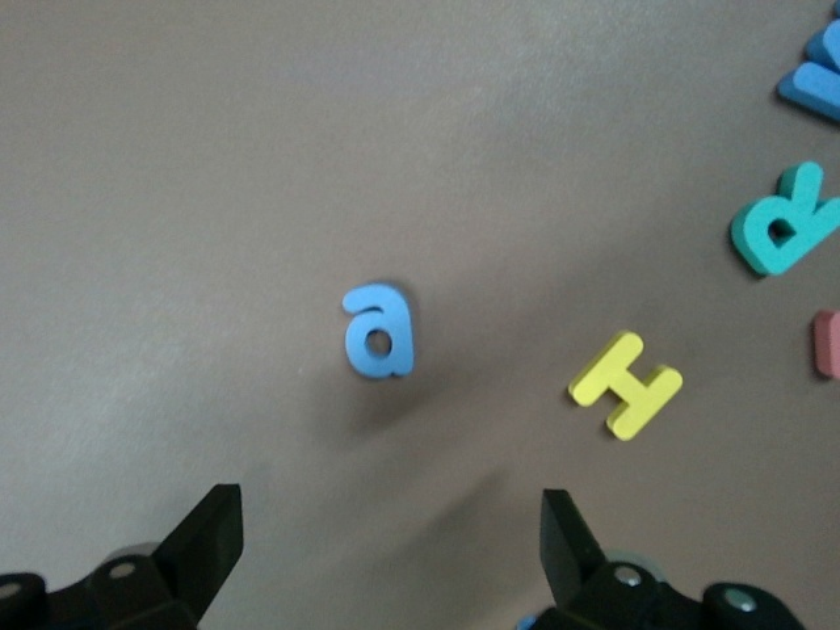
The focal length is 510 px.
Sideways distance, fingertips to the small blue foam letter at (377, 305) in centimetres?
left by 0.6 centimeters

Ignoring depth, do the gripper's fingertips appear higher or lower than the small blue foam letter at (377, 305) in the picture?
lower

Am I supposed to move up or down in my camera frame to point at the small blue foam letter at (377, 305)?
up

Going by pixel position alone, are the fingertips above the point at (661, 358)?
no

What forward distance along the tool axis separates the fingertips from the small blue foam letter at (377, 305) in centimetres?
approximately 2.0 centimeters

